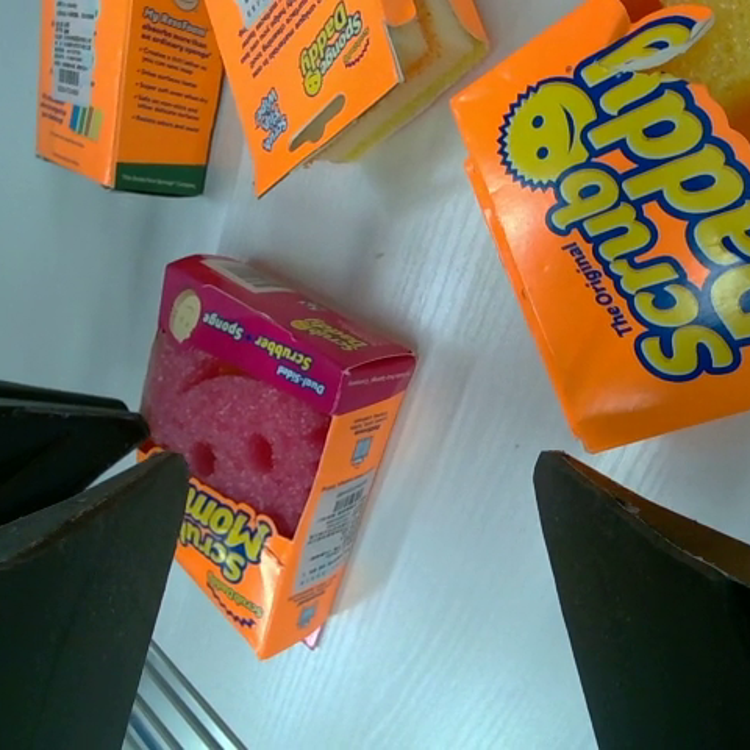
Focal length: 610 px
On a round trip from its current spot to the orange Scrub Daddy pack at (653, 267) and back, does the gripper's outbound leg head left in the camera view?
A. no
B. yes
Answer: A. no
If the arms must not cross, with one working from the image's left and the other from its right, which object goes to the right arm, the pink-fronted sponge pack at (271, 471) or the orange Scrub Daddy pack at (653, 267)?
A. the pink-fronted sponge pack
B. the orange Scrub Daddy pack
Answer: B. the orange Scrub Daddy pack
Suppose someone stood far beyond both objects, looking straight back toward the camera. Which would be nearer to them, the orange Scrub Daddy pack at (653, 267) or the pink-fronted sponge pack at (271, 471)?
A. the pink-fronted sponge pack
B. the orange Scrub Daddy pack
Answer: A. the pink-fronted sponge pack
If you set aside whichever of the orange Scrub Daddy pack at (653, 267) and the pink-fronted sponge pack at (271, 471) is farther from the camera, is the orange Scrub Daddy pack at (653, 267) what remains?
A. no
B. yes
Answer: B. yes
